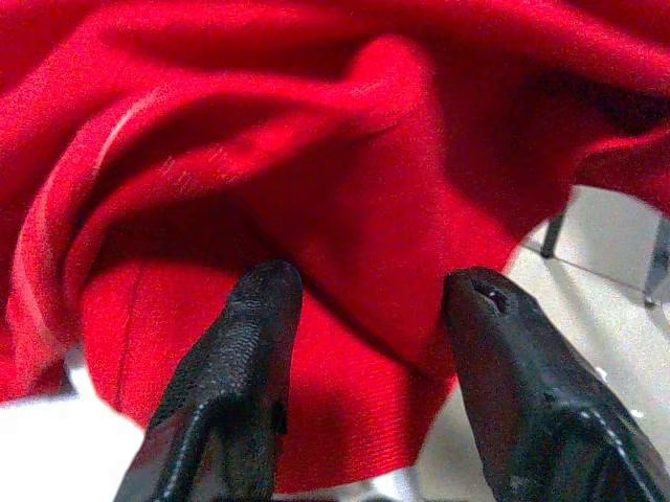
Need depth of the spot at [594, 430] from the camera. Roughly is fine.
2in

The spot at [248, 395] from the spot at [289, 251], distance? Roughly is fine.
2in

What is the true 3D distance from the spot at [68, 108] to the spot at [173, 94]? Roughly is fine.
1in

